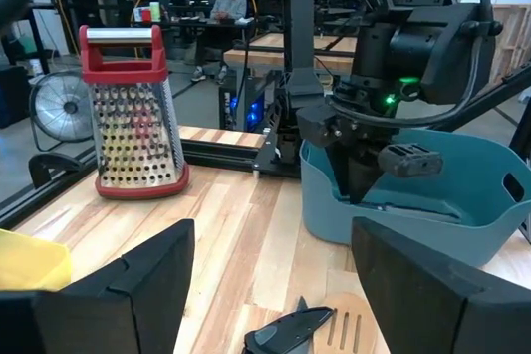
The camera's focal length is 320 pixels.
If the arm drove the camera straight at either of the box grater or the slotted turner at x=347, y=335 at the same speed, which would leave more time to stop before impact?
the box grater
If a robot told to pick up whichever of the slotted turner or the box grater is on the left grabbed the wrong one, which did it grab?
the slotted turner
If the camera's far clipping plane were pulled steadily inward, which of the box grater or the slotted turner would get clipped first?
the box grater
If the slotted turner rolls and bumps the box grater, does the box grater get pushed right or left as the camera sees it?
left
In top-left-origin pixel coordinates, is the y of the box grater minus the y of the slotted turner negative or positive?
negative
